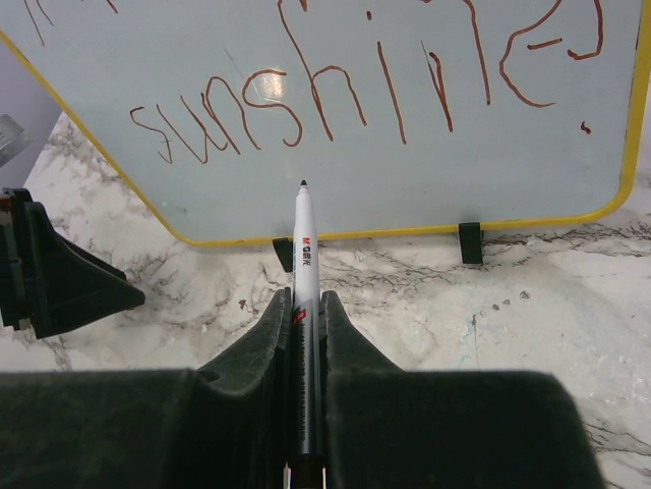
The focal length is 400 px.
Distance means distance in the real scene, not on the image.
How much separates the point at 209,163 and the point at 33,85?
579 mm

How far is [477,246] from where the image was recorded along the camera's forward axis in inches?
10.12

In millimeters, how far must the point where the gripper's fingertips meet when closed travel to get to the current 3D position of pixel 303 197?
55

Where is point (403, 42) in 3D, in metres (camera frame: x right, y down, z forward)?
(0.035, -0.097, 0.188)

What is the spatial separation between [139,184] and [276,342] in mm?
287

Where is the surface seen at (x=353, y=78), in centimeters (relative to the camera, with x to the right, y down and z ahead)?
(1.3, -8.8, 20.9)

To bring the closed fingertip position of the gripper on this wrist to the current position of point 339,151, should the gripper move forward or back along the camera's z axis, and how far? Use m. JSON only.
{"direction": "forward", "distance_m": 0.097}

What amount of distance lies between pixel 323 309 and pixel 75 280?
0.879 ft

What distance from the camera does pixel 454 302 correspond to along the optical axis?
271 mm

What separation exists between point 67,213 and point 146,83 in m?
0.380

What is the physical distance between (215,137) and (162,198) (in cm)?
10.0

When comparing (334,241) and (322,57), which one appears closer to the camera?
(322,57)

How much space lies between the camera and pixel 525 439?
3.0cm

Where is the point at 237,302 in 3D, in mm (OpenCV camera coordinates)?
(-81, 48, 355)

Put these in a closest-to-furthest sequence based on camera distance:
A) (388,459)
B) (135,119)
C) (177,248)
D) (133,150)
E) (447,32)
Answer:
(388,459), (447,32), (135,119), (133,150), (177,248)

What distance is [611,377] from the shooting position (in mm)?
219

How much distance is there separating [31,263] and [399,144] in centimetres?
27.2

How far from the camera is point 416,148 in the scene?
228 mm

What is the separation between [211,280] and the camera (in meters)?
0.378

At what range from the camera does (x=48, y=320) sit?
296 mm

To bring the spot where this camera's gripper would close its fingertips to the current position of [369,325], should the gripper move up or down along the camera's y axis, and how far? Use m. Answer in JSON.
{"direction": "down", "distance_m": 0.038}

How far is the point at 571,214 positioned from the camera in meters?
0.230

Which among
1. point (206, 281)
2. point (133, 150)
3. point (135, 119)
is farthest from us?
point (206, 281)

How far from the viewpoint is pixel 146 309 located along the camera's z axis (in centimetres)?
40.5

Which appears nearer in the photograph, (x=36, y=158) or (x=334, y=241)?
(x=334, y=241)

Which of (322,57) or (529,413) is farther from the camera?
(322,57)

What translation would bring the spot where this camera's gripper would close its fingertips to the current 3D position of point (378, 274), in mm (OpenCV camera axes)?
(44, 1, 154)
